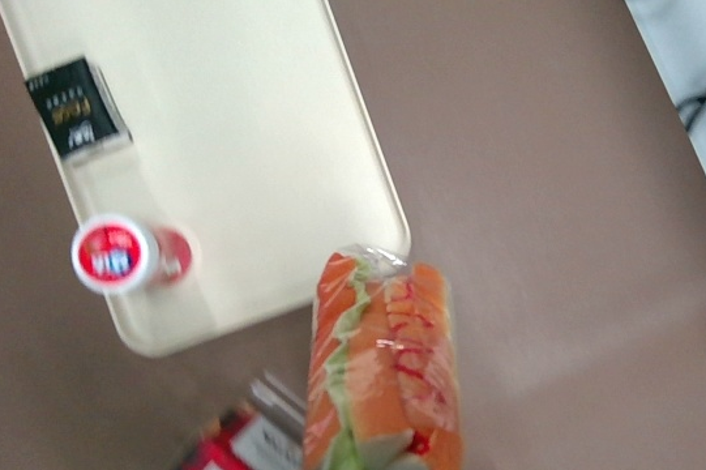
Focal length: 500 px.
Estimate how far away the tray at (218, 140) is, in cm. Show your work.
Actual size ~ 27.0 cm
Opposite edges: (56, 165), (348, 60)
Size in pixels = sqrt((348 - 56)**2 + (165 - 60)**2) = 310 px
Distance = focal length * actual size / size in pixels = 500 * 27.0 / 310 = 43.5 cm
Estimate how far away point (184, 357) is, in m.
0.438
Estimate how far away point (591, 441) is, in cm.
45.4
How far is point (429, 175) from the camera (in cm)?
44.8
